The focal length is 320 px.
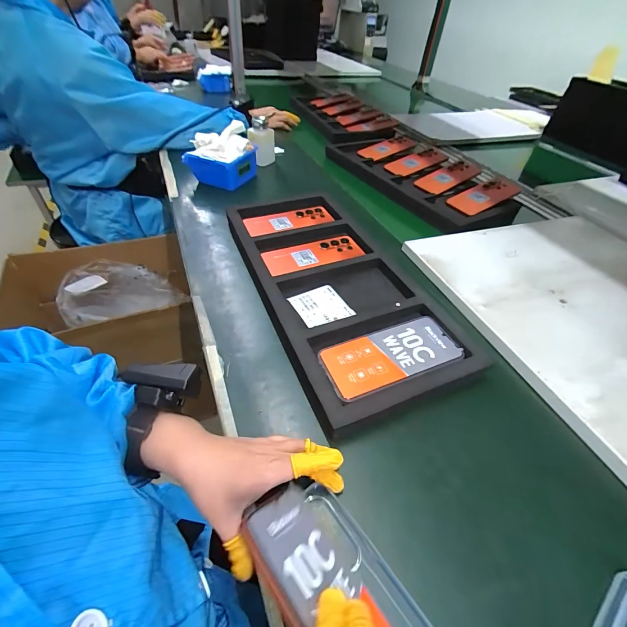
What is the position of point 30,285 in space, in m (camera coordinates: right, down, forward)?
(-0.758, -0.076, 0.866)

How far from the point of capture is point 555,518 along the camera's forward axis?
30.0cm

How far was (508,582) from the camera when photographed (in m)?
0.269

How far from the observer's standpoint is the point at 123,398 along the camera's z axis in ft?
0.948

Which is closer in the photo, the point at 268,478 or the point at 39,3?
the point at 268,478

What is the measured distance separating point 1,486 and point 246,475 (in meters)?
0.155

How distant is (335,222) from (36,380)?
1.660 ft

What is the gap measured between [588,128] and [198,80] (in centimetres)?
147.8

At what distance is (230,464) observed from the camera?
278 mm

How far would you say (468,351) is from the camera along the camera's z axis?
403 mm

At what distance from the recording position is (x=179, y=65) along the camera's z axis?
145.6cm

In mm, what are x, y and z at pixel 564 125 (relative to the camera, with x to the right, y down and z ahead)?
(943, -705, 1214)

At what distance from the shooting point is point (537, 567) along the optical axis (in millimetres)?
275

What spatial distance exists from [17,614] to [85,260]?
99.8 cm

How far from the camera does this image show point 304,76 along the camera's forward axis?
161.3 cm

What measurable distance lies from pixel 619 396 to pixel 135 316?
87.5cm

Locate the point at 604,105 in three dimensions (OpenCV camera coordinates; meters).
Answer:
(1.004, -0.717, 1.115)

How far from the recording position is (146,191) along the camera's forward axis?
1.080 meters

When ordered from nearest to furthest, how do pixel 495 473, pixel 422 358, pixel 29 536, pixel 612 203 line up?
pixel 29 536
pixel 495 473
pixel 422 358
pixel 612 203

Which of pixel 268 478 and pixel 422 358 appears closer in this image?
pixel 268 478

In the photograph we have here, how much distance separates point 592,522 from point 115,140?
110.0 cm

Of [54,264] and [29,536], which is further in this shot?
[54,264]

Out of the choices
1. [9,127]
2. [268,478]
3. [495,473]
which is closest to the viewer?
[268,478]
